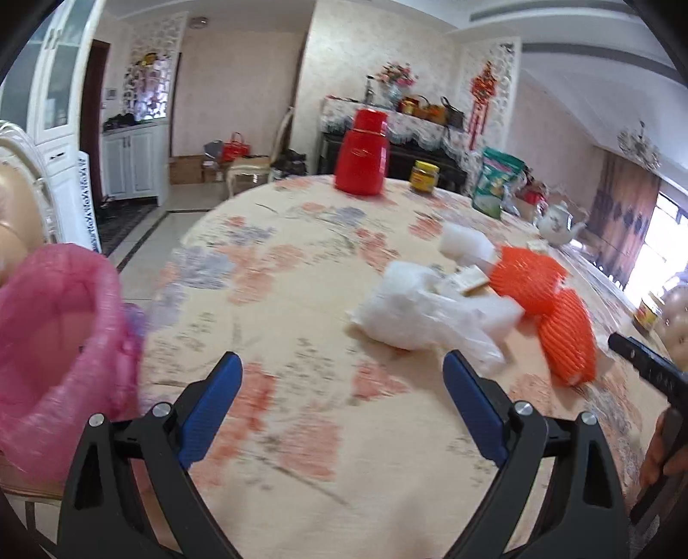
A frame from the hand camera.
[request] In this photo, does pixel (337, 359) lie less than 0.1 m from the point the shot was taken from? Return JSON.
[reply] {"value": false}
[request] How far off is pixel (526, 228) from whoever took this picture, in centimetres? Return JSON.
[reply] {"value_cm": 83.2}
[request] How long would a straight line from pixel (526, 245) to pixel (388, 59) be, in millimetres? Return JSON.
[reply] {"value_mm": 2669}
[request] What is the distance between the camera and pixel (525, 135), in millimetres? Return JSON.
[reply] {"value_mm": 2791}
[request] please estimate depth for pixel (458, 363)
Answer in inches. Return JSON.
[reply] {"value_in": 3.9}
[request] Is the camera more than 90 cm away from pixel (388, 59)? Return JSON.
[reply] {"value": true}
